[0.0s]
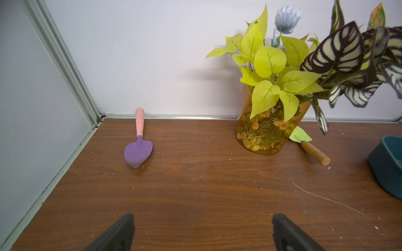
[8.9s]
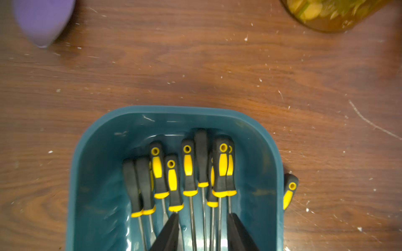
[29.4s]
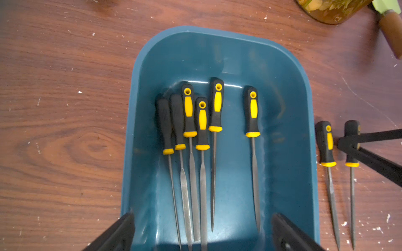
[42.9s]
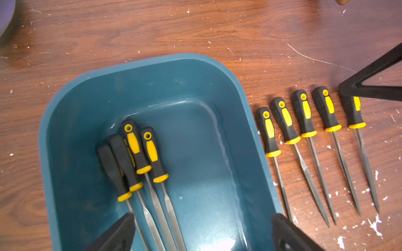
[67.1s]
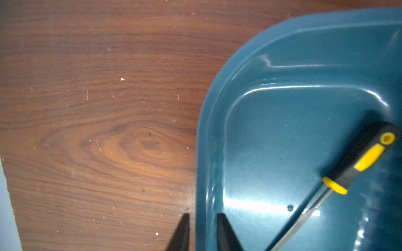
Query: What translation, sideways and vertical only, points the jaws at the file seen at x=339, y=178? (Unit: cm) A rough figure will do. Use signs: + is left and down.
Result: [-11, -1]
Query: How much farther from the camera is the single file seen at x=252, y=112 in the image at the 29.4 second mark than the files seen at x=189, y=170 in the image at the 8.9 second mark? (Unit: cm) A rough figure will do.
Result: 3
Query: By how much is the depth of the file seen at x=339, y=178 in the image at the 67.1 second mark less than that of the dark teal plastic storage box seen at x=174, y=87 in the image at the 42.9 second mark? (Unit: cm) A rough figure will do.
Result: 5
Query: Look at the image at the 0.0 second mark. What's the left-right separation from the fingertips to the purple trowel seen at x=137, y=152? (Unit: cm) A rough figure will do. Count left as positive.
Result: 17
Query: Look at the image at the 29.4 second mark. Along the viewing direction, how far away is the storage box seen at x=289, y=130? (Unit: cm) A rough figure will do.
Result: 16
